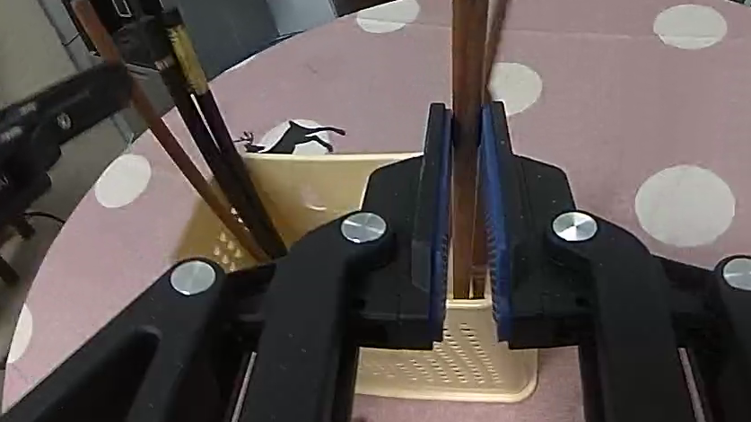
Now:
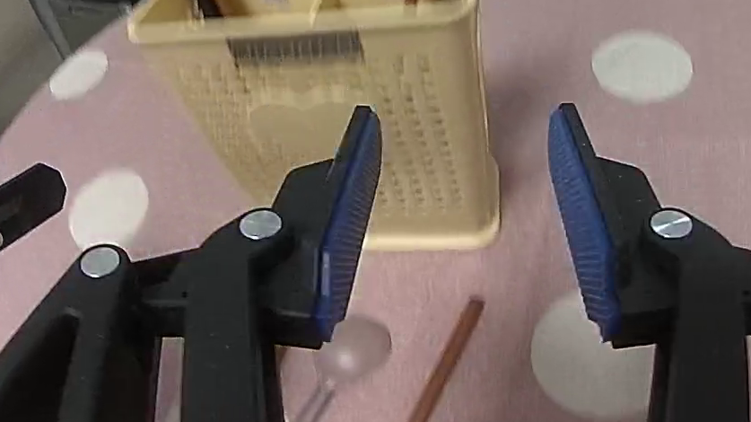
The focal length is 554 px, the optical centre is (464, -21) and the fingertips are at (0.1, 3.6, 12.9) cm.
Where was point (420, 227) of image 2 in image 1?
[462, 383]
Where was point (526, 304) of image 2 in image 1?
out of view
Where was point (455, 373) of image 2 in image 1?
out of view
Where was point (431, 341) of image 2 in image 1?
out of view
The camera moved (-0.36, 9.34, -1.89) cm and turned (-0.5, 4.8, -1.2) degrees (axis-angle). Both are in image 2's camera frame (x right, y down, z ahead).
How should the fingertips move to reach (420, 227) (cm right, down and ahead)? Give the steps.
In image 1: (462, 383)
Lens distortion: too large to triangulate
Depth ≈ 25.9 cm
Right of the camera ≈ -2.2 cm
Down from the camera ≈ 12.5 cm
Offset = (right, down, depth) − fingertips = (-2.2, 12.5, 25.9) − (0.1, 3.6, 12.9) = (-2.3, 8.9, 13.0) cm
Between the fingers? no
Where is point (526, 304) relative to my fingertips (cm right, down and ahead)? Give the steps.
In image 1: out of view, so can't triangulate
Depth ≈ 23.1 cm
Right of the camera ≈ 3.0 cm
Down from the camera ≈ 15.6 cm
Offset = (right, down, depth) − fingertips = (3.0, 15.6, 23.1) − (0.1, 3.6, 12.9) = (2.9, 12.0, 10.2) cm
Between the fingers? no
